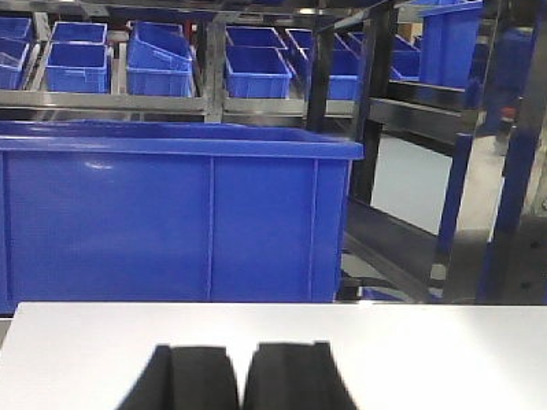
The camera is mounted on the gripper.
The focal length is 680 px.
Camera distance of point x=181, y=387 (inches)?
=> roughly 3.9 in
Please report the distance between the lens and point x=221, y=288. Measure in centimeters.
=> roughly 65.2 cm
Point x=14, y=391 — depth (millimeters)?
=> roughly 440 mm
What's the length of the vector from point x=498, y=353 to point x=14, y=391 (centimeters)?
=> roughly 36.3 cm
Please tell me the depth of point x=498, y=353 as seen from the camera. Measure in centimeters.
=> roughly 54.2 cm
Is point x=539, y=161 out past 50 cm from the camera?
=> yes
